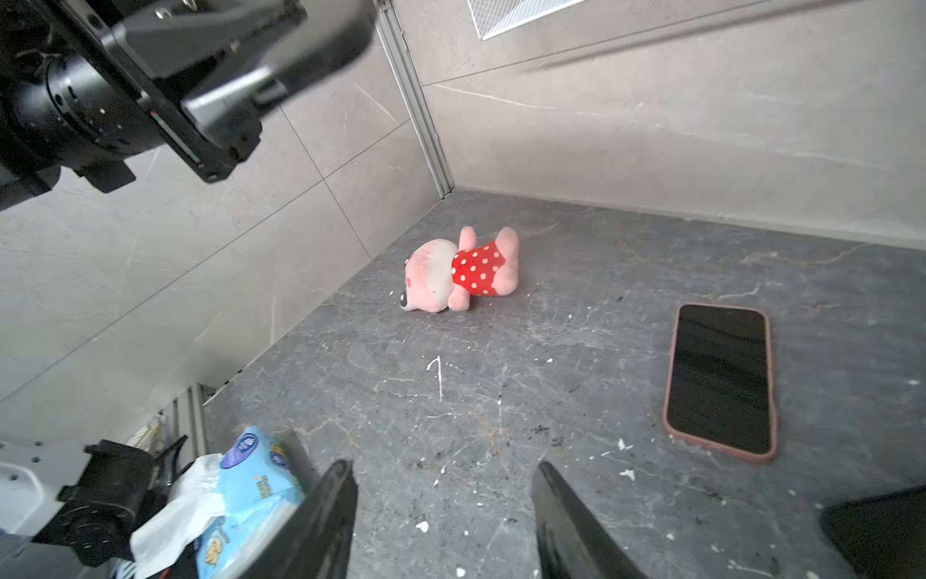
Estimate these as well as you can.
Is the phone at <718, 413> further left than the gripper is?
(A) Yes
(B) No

B

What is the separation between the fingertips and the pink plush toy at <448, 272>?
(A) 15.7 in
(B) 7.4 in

A

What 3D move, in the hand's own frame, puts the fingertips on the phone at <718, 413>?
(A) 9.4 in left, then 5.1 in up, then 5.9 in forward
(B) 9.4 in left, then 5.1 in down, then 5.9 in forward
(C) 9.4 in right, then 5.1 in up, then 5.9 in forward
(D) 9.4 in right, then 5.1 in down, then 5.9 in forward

D

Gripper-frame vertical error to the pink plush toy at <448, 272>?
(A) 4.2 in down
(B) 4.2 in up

A

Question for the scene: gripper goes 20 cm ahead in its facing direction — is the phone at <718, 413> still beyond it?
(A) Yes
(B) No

B

